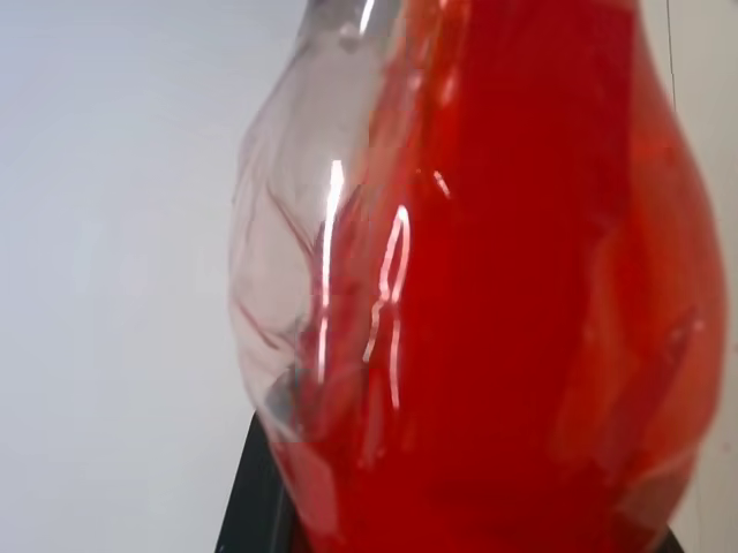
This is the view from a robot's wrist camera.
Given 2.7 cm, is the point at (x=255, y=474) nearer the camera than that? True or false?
False.
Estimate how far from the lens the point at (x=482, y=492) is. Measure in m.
0.058 m.
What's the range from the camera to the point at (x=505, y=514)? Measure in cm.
5.5 cm.
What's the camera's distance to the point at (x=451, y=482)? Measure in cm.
5.9 cm.
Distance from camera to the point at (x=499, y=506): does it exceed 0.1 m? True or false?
False.
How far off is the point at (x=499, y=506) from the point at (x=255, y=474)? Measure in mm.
32 mm.
